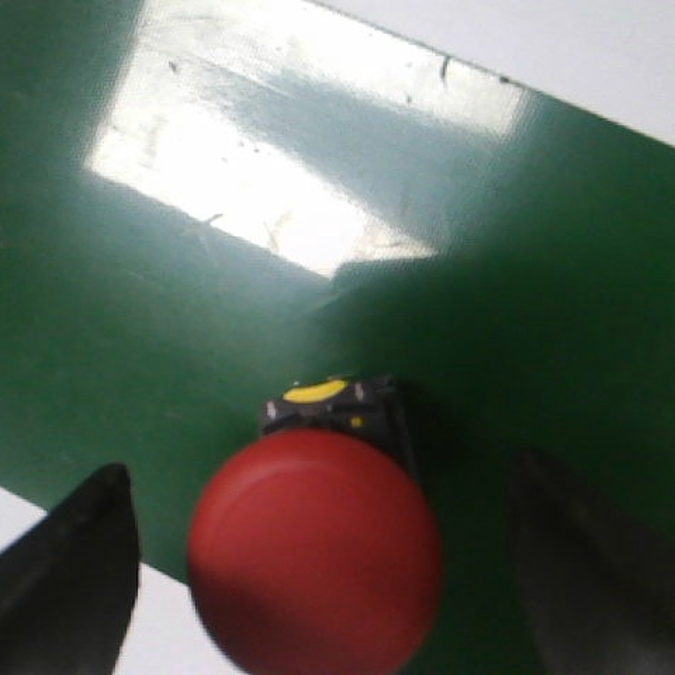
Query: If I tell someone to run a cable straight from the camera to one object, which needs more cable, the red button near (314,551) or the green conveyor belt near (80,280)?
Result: The green conveyor belt.
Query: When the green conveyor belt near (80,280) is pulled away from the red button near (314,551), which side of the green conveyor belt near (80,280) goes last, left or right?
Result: Right.
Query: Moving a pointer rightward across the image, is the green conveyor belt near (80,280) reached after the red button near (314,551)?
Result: No.
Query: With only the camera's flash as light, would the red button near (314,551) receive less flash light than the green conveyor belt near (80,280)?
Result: No.
